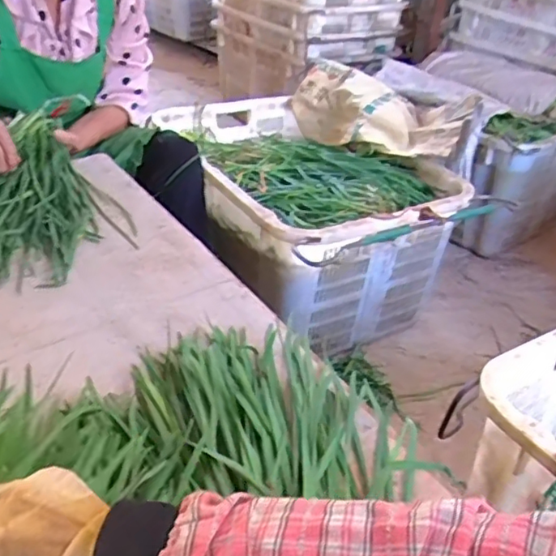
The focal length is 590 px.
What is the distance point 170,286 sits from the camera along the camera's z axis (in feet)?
2.52

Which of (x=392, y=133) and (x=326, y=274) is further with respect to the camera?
(x=392, y=133)

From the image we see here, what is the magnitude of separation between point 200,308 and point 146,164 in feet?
1.66

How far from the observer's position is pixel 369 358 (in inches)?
48.79

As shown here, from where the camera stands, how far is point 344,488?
0.53 metres

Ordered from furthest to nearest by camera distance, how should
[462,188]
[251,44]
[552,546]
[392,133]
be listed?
[251,44], [392,133], [462,188], [552,546]

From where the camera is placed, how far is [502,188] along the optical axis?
5.048ft

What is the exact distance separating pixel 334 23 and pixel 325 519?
1.79 metres

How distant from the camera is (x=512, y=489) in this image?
0.73m

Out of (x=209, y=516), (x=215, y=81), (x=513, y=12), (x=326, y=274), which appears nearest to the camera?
(x=209, y=516)

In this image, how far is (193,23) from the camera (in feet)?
8.73

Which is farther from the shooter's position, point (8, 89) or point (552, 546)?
point (8, 89)

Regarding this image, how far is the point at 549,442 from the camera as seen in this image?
25.24 inches

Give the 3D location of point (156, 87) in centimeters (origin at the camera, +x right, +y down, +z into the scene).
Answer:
(-50.8, -79.1, 245.7)

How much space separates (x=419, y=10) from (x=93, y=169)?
1.43 meters

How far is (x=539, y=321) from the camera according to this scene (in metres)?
1.38

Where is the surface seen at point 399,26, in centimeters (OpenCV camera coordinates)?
(40.9, -85.0, 199.4)

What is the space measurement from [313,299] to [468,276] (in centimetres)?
59.1

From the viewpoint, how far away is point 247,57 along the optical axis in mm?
1943

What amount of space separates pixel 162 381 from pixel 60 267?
26.5cm

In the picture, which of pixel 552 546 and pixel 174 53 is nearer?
pixel 552 546

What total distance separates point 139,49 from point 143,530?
105.9 centimetres

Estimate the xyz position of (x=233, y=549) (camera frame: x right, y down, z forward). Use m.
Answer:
(-0.023, 0.140, 0.304)
